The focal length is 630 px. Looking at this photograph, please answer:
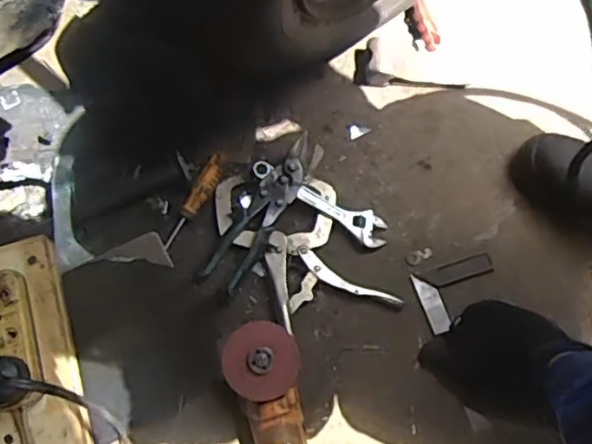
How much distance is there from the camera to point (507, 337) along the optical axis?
0.495m

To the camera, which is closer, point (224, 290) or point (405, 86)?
point (224, 290)

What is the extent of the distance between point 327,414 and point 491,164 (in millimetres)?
418

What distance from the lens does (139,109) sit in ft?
3.038

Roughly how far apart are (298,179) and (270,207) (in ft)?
0.182

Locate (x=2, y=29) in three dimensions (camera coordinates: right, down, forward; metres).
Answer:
(-0.192, -0.126, 0.400)

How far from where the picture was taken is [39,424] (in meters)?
0.493

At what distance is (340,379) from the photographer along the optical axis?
0.802 m

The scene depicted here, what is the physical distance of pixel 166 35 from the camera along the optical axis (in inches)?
38.96

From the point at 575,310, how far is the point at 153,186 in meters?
0.577

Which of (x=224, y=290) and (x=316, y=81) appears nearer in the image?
(x=224, y=290)

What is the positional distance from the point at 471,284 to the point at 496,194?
13.9 centimetres

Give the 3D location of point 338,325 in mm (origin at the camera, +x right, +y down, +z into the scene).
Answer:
(55, 134, 819)

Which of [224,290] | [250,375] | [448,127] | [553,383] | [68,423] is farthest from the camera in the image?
[448,127]

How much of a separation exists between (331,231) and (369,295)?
9.9cm

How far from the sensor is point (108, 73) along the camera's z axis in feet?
3.059

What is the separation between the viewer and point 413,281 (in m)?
0.846

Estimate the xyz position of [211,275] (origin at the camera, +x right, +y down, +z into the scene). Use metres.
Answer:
(-0.110, 0.070, 0.819)

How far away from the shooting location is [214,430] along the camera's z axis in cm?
80.3

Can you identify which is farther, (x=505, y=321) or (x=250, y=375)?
(x=250, y=375)

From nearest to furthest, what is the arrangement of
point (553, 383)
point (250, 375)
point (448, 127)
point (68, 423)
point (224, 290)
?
point (553, 383) → point (68, 423) → point (250, 375) → point (224, 290) → point (448, 127)

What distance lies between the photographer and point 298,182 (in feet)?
2.759

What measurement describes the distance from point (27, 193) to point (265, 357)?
408mm
